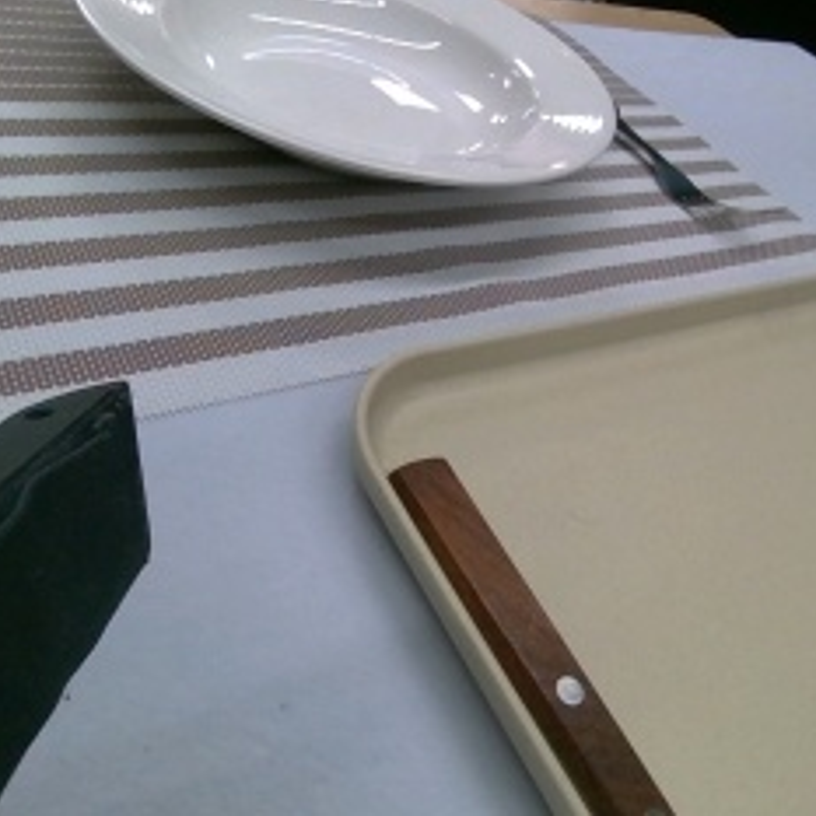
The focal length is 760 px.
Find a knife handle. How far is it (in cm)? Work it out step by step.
Pixel: (530, 642)
Edge pixels: (500, 664), (556, 629)
Size in pixels = √((556 - 500)² + (664 - 629)²) = 66 px
Physical size ≈ 1.4 cm
Depth = focal length · physical size / size in pixels = 760 · 1.4 / 66 = 16.1 cm
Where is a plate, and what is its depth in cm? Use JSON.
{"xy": [344, 71], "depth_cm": 33.9}
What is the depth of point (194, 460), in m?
0.179
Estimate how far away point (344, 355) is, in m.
0.219
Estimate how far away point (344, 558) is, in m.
0.173
